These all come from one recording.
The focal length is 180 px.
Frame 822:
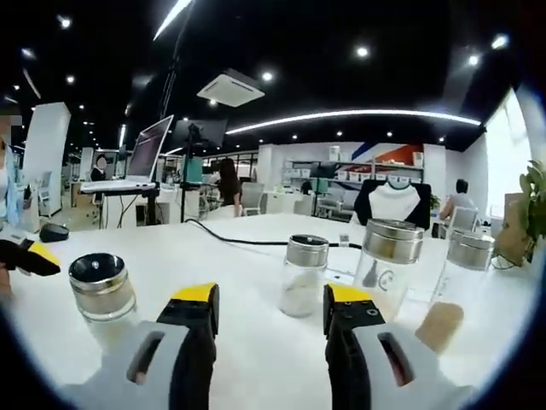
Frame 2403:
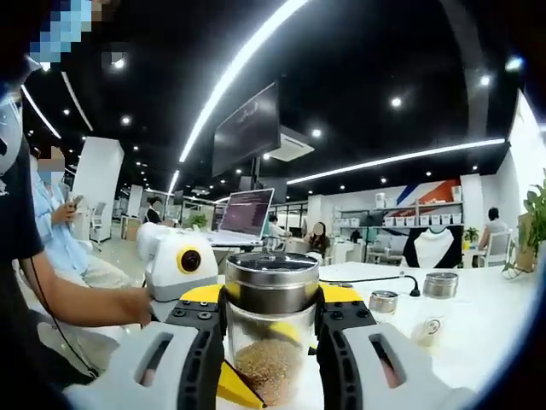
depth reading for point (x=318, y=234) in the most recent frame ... 280 centimeters.
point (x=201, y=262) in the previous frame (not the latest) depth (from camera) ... 29 centimeters.
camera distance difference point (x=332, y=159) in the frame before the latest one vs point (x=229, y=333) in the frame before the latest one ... 475 centimeters.
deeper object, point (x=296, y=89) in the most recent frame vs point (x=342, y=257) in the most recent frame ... Point (x=342, y=257) in the most recent frame.
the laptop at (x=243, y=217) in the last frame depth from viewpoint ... 86 centimeters.
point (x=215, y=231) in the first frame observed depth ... 49 centimeters.
